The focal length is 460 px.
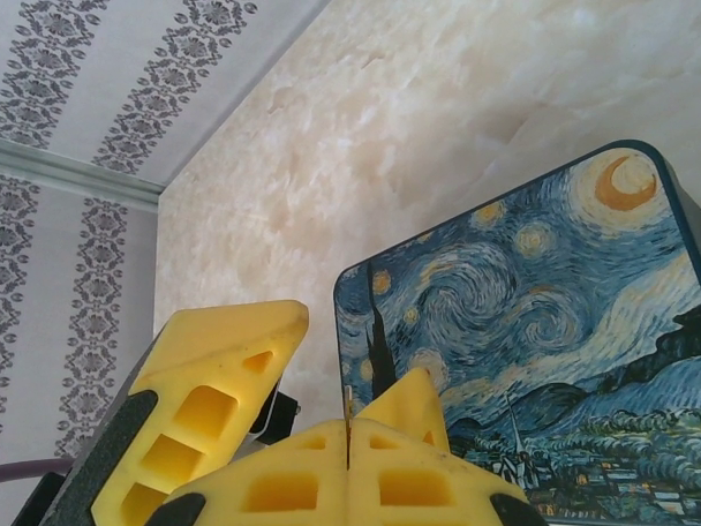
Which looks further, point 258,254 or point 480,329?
point 258,254

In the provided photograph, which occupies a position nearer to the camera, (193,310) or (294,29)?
(193,310)

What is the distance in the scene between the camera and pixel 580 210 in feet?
0.560

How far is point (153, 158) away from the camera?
2.459ft

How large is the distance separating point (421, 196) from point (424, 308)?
5.35 inches

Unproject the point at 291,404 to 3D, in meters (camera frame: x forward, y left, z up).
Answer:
(0.205, 0.027, -0.064)

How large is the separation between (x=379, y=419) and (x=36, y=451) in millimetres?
669

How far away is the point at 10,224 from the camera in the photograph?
0.666 m

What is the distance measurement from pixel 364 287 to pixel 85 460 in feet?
0.576

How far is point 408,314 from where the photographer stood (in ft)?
0.737

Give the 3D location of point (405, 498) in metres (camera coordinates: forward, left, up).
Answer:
(0.072, -0.009, -0.038)

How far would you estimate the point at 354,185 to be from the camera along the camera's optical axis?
15.42 inches

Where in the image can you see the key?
(346, 404)

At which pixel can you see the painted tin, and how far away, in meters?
[532,337], 0.176 meters

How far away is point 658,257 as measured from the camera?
0.489 feet

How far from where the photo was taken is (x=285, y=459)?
0.073 meters

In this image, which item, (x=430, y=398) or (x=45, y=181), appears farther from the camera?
(x=45, y=181)

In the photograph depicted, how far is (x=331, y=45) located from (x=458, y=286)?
1.135 feet

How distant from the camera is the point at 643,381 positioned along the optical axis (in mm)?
146
